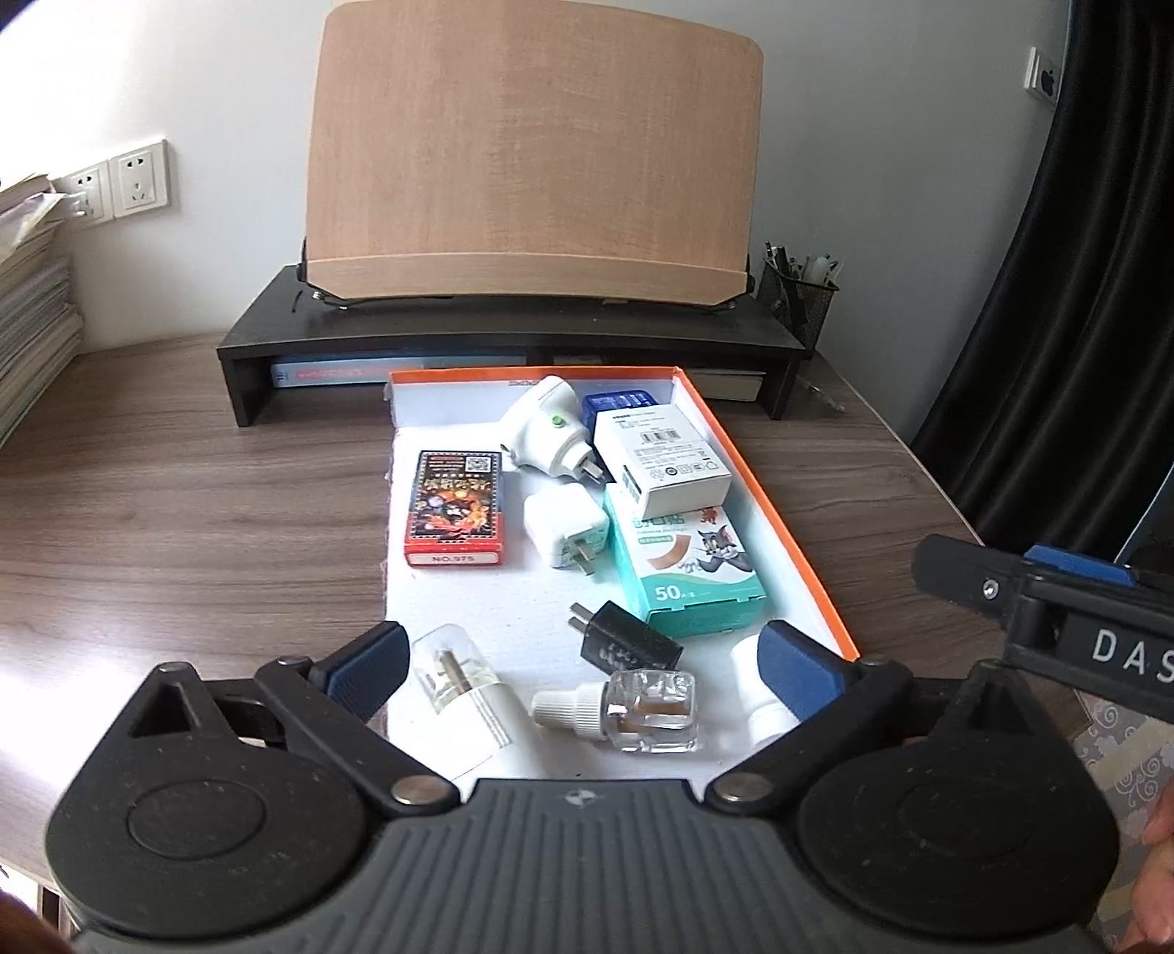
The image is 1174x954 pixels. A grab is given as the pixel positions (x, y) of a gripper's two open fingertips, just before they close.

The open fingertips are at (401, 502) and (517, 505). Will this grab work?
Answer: Yes

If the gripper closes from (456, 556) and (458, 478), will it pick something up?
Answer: No

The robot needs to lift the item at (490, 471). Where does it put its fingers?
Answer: [[396, 514], [518, 514]]

